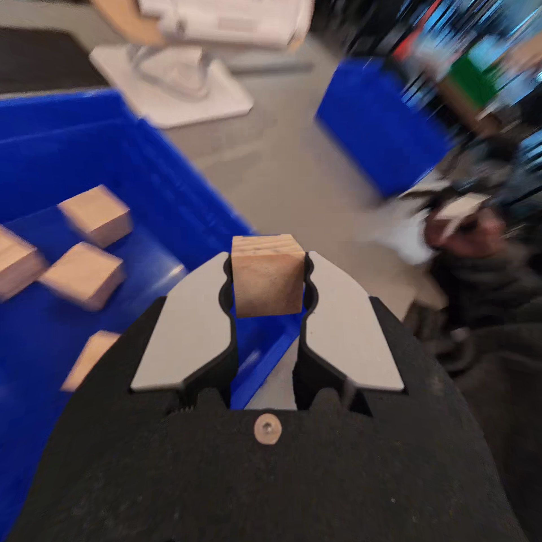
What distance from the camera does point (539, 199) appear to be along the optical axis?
3.247 meters

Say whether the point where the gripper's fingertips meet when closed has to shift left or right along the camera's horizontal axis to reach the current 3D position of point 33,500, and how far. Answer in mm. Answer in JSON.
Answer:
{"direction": "left", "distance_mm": 44}

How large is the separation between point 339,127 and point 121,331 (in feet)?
1.882

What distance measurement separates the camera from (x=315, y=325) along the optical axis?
7.9 cm

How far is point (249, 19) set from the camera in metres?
0.296

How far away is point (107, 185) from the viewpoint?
10.68 inches

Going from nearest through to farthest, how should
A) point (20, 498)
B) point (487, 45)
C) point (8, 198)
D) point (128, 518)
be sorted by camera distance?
1. point (128, 518)
2. point (20, 498)
3. point (8, 198)
4. point (487, 45)

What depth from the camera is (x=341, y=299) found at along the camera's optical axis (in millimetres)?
91

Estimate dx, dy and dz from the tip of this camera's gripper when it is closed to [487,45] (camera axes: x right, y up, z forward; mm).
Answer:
(2095, 2169, 2054)

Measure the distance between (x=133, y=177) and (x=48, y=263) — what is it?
0.125 m

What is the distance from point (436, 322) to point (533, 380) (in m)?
0.201

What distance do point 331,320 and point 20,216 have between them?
0.315 meters

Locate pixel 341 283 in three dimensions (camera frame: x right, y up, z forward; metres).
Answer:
(0.031, -0.006, 0.100)

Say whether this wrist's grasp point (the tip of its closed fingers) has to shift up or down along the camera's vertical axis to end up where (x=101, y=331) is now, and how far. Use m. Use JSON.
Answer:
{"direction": "down", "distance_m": 0.067}

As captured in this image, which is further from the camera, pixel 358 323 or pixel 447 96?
pixel 447 96

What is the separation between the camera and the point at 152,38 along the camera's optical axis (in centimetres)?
23.7

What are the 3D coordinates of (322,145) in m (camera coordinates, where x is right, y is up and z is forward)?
(0.117, 0.283, 0.515)

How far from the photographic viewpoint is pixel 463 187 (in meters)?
0.390

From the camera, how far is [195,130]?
0.374 meters

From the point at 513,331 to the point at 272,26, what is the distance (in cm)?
60.3

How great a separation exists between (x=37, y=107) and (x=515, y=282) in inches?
28.66

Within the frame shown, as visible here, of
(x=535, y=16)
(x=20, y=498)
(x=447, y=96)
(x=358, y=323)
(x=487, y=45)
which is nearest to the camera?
(x=358, y=323)

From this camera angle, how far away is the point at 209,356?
2.69 inches

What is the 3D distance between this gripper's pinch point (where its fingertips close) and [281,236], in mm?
14

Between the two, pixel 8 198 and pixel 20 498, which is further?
pixel 8 198

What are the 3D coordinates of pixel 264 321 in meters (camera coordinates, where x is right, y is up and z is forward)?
(-0.008, -0.061, 0.270)

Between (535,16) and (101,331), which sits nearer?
(101,331)
